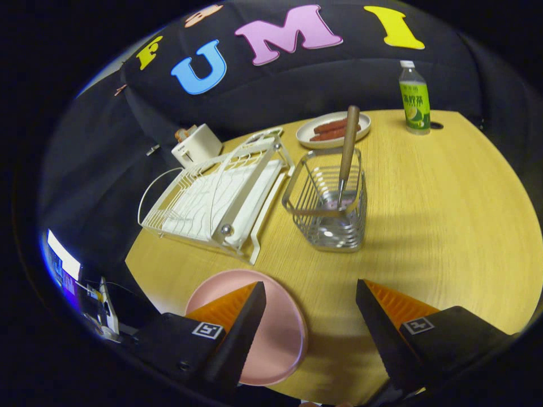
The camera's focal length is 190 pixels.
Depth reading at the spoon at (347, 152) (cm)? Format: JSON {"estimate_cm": 18.4}
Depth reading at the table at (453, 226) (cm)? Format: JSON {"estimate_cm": 13.8}
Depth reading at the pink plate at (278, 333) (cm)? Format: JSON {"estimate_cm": 16.9}
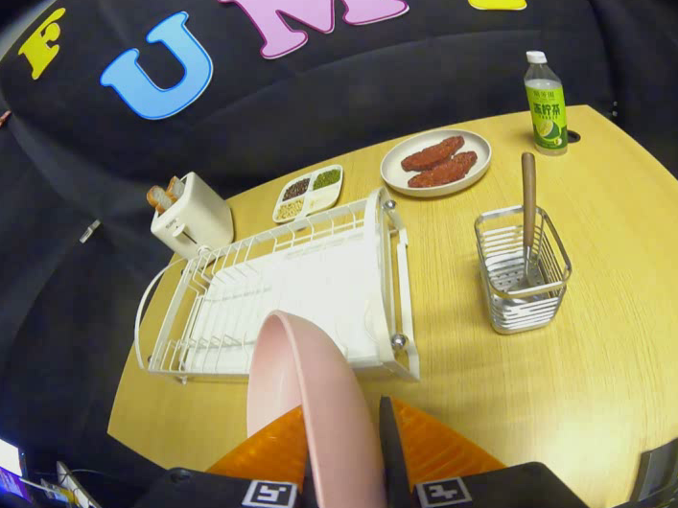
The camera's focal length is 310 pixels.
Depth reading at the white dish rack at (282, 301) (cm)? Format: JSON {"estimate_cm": 48.0}
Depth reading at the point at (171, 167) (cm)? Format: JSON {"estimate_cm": 80.0}
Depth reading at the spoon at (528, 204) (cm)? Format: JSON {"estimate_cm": 25.2}
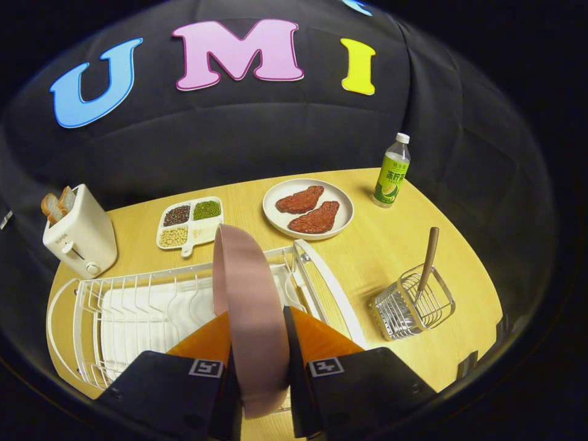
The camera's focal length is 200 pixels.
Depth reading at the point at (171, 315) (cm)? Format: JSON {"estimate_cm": 24.4}
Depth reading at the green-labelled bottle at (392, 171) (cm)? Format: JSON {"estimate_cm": 39.9}
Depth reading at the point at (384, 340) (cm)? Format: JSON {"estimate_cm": 23.5}
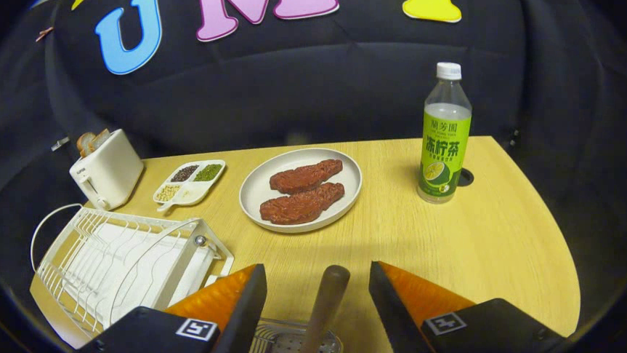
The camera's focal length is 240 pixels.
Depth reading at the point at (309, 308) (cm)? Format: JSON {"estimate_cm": 21.3}
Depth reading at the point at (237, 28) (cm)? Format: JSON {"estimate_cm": 42.2}
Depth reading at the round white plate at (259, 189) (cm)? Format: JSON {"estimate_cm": 39.4}
